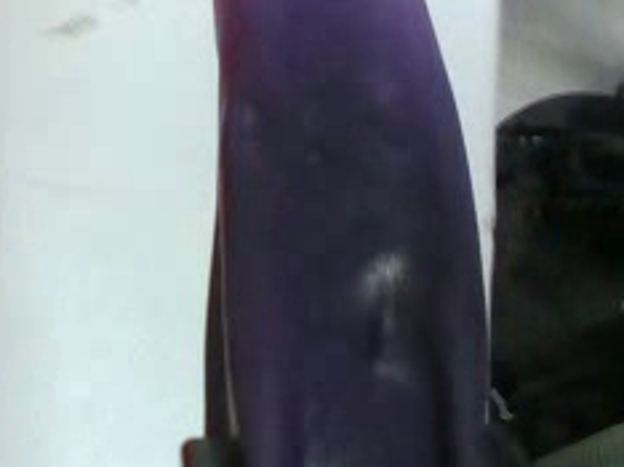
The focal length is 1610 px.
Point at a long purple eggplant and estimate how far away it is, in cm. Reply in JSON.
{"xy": [350, 342], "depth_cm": 17.1}
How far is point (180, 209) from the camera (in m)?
0.36
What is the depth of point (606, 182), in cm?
81.7
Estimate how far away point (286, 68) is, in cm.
18.4
